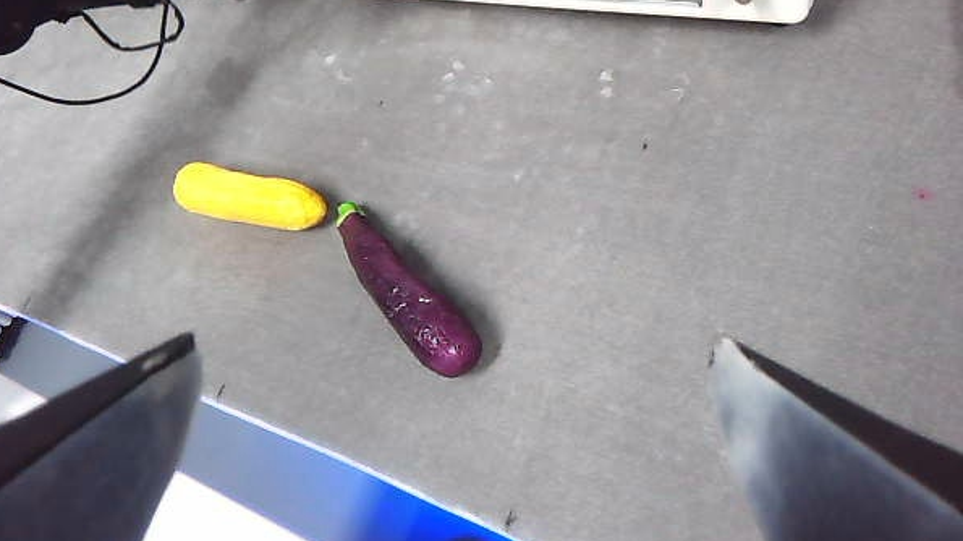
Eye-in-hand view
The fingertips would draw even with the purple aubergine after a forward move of 269 millimeters.
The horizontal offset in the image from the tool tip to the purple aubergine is 21 millimeters left.
